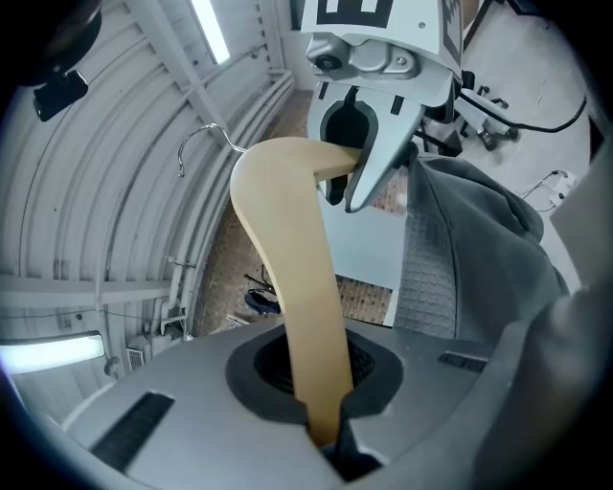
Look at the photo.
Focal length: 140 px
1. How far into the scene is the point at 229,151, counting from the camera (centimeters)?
143 cm.
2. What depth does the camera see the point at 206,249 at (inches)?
63 in.
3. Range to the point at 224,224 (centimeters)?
169 cm.
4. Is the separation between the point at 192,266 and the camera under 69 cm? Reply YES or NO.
NO.
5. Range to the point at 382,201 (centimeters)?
160 cm.
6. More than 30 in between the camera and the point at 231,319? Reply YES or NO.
YES.
